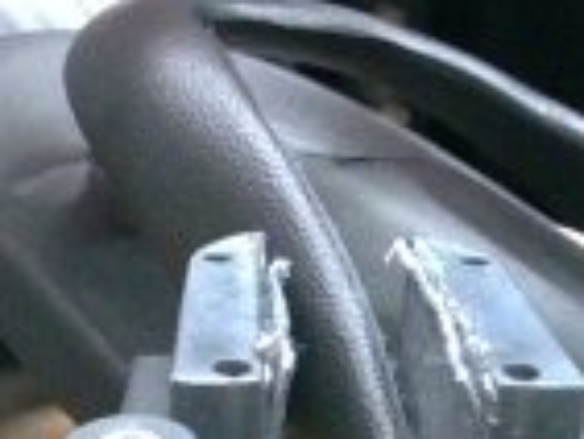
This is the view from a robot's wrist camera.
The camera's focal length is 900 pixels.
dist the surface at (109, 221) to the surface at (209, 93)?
Roughly 4.2 centimetres.

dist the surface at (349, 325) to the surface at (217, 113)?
Roughly 4.5 centimetres.

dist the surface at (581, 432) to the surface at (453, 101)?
Roughly 8.9 centimetres.

